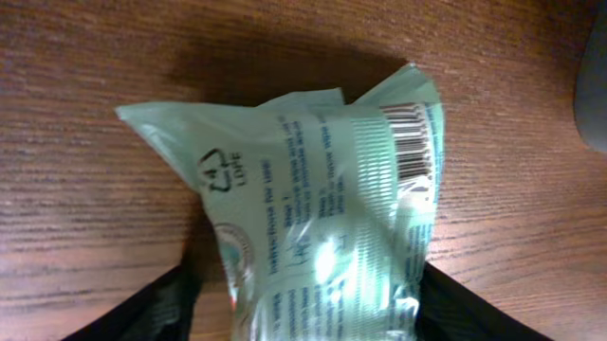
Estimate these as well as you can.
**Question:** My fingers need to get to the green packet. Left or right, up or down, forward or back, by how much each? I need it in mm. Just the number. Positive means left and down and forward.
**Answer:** [-3, -42, -10]

